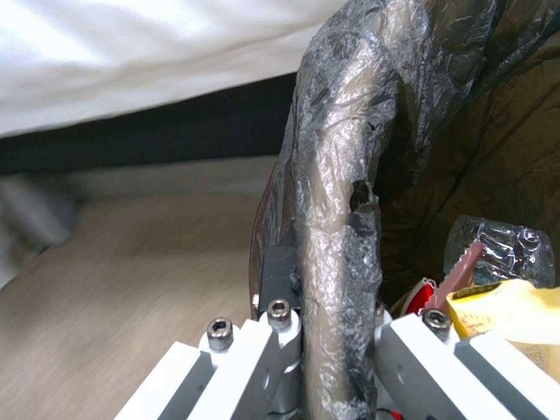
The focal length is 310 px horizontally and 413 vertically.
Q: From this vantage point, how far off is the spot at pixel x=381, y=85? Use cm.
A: 11 centimetres
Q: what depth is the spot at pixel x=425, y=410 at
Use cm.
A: 8 centimetres
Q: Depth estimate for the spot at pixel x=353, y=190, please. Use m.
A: 0.10 metres
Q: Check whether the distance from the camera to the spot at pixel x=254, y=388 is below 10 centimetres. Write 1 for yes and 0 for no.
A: 1
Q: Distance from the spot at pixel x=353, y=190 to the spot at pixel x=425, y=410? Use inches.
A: 2 inches
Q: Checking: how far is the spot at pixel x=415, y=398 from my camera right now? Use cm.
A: 8 centimetres
